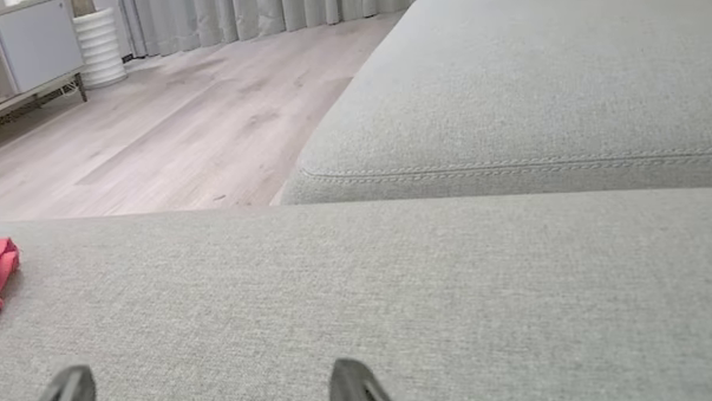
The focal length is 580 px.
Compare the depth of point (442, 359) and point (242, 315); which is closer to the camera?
point (442, 359)
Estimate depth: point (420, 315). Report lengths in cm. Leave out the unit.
24
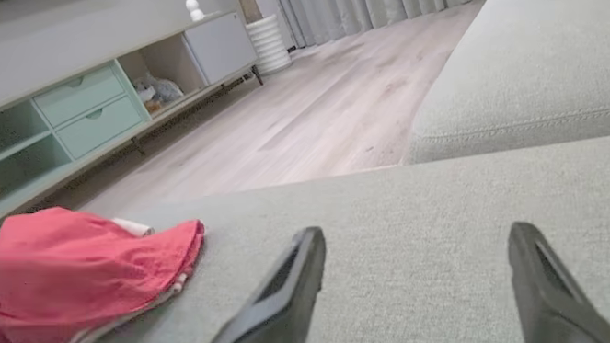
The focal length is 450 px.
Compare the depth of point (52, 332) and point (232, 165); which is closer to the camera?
point (52, 332)
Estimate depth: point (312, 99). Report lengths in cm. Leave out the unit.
239
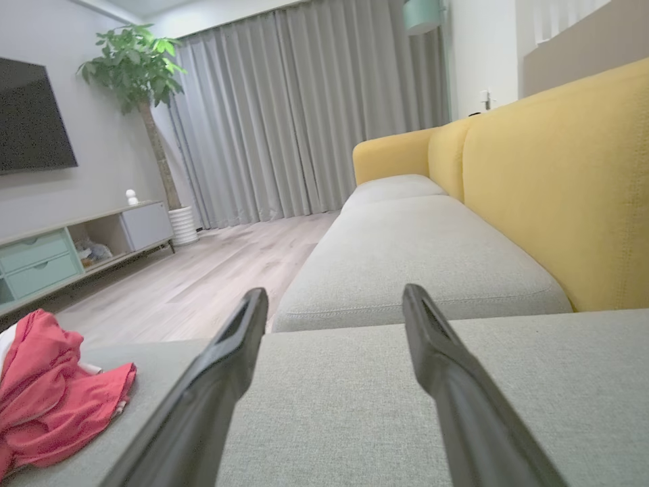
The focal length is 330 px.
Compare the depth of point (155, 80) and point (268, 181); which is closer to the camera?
point (155, 80)
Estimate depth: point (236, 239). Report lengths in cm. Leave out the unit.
326
